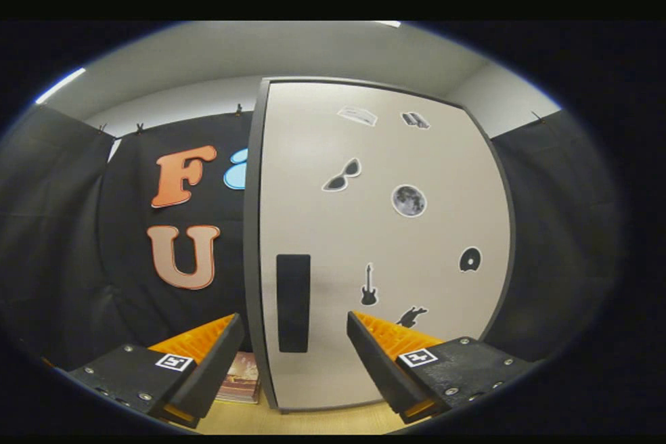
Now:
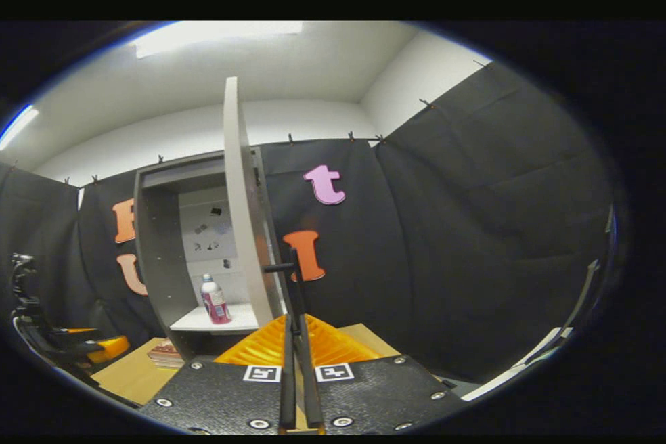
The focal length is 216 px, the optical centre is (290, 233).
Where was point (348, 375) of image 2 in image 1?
on the gripper
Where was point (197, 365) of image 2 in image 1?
on the gripper
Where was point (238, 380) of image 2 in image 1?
on the gripper
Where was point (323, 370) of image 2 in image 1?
on the gripper
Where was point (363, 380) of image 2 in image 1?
on the gripper
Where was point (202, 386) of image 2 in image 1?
on the gripper
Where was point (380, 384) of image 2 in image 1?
on the gripper
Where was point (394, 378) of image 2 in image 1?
on the gripper
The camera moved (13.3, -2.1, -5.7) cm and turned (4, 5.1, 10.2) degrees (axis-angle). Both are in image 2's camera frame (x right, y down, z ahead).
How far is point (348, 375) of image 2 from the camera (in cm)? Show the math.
Same point in image 1: it moves with the camera, so can't triangulate
Depth: about 5.4 cm
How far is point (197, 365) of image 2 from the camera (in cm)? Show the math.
Same point in image 1: it moves with the camera, so can't triangulate
Depth: about 6.0 cm
